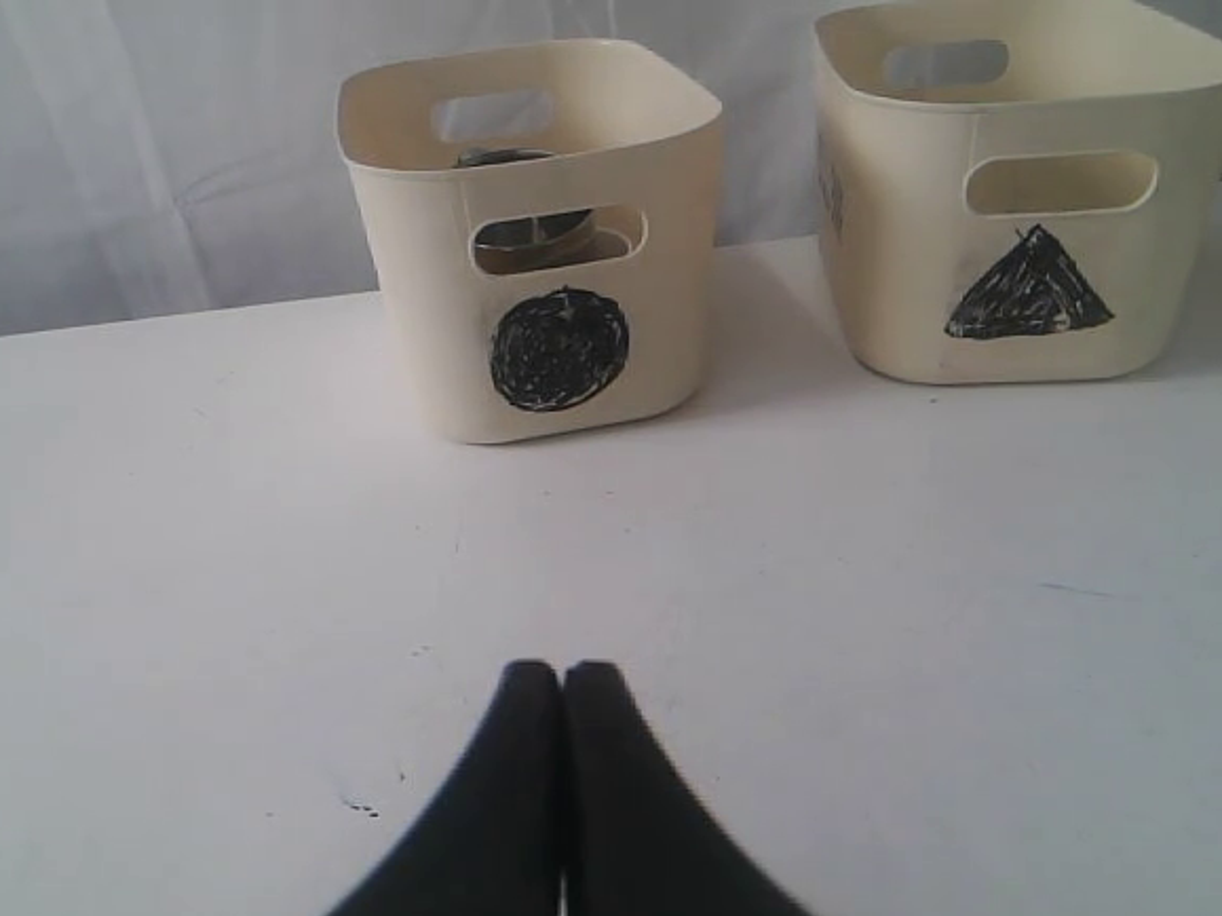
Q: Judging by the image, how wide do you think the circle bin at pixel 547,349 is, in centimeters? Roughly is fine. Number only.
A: 16
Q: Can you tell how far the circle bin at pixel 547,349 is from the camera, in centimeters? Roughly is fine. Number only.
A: 49
